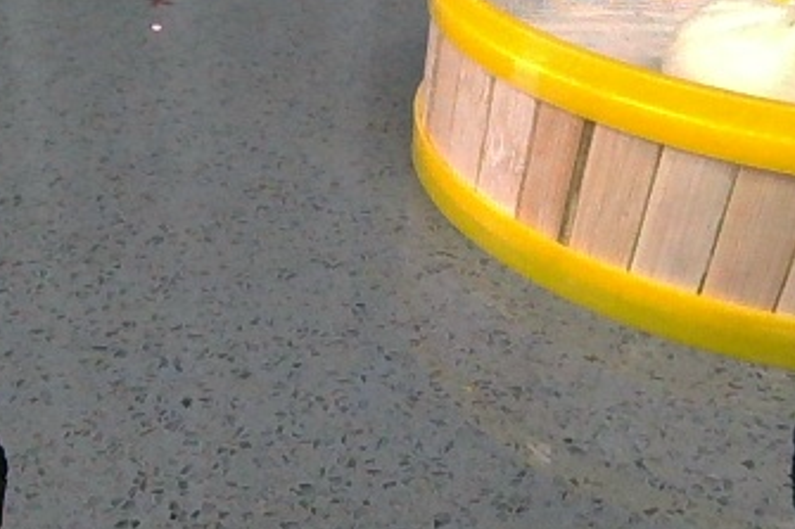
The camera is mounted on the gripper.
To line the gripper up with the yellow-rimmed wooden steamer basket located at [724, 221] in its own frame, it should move 3.6 inches right and 1.5 inches down.
